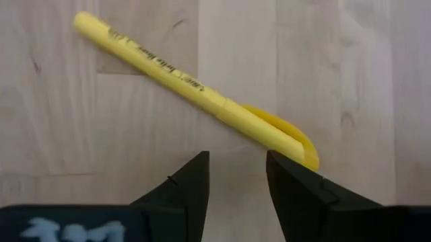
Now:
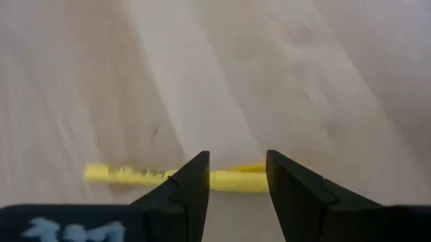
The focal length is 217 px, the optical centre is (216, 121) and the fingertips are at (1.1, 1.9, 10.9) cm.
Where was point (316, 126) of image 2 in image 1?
[333, 107]
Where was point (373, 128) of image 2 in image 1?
[378, 132]
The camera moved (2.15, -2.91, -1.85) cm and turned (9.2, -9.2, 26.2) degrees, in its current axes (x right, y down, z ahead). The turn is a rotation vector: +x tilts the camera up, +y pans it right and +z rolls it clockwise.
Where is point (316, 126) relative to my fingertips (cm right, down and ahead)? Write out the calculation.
Match in image 1: (333, 107)
Lens distortion: small
With the camera's turn undone = (333, 107) rotated by (-9.2, 9.2, -26.2) degrees = (366, 78)
Shift in x = 366 − 316 = 50 px
Pixels from centre = 366 − 216 = 150 px
Depth = (focal length × move right − pixels from centre × move ahead) / shift = (217 × 2.15 − 150 × (-1.85)) / 50 = (466.55 − (-277.5)) / 50 = 744.05 / 50 = 14.9 cm
Right of the camera = (x − centre x) × depth / focal length = (316 − 216) × 14.9 / 217 = 6.9 cm
Down from the camera = (y − centre y) × depth / focal length = (126 − 121) × 14.9 / 217 = 0.3 cm
Offset = (right, down, depth) − fingertips = (6.9, 0.3, 14.9) − (1.1, 1.9, 10.9) = (5.8, -1.6, 4.0) cm
Between the fingers? no
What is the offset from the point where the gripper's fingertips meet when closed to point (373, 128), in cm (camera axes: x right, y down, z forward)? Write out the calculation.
Match in image 1: (378, 132)
Lens distortion: small
With the camera's turn undone = (378, 132) rotated by (-9.2, 9.2, -26.2) degrees = (432, 78)
Shift in x = 432 − 373 = 59 px
Pixels from centre = 432 − 216 = 216 px
Depth = (focal length × move right − pixels from centre × move ahead) / shift = (217 × 2.15 − 216 × (-1.85)) / 59 = (466.55 − (-399.6)) / 59 = 866.15 / 59 = 14.7 cm
Right of the camera = (x − centre x) × depth / focal length = (373 − 216) × 14.7 / 217 = 10.6 cm
Down from the camera = (y − centre y) × depth / focal length = (128 − 121) × 14.7 / 217 = 0.5 cm
Offset = (right, down, depth) − fingertips = (10.6, 0.5, 14.7) − (1.1, 1.9, 10.9) = (9.5, -1.4, 3.8) cm
Between the fingers? no
